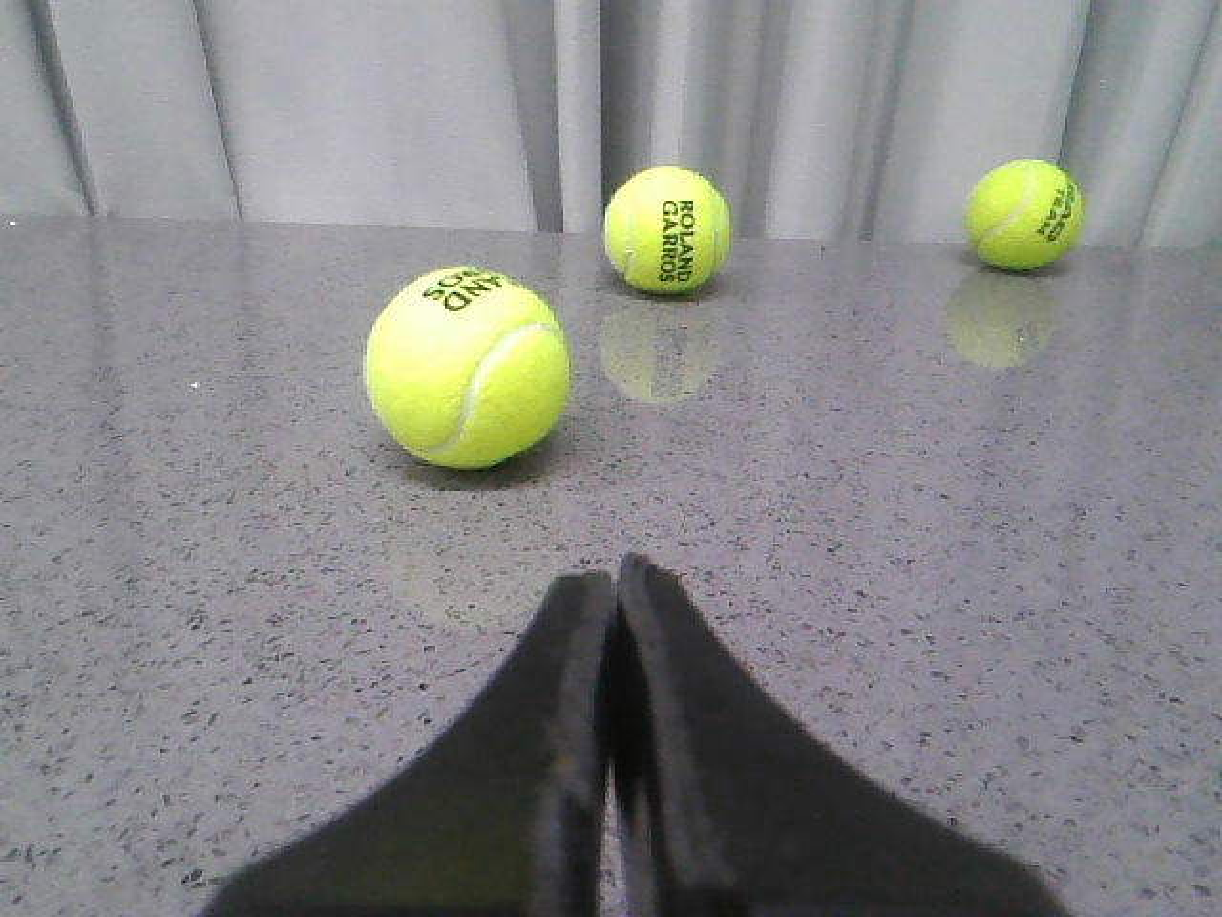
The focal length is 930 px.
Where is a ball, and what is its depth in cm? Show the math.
Pixel: (466, 367)
Endpoints: (365, 367), (569, 367)
Apparent size = 569 - 365 = 204 px
Physical size ≈ 6.7 cm
Depth = focal length * physical size / apparent size = 930 * 6.7 / 204 = 30.5 cm
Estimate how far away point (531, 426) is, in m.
0.311
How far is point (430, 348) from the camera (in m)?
0.291
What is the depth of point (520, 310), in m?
0.304
